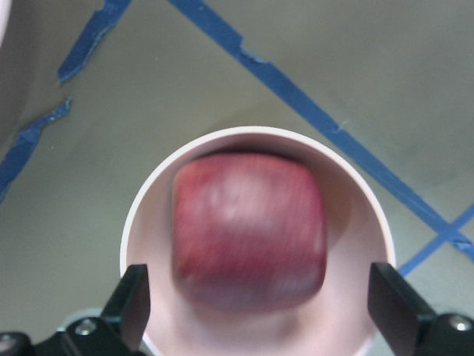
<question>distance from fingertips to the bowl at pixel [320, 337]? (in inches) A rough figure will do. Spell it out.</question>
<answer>two inches</answer>
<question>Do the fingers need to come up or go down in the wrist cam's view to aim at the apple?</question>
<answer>up</answer>
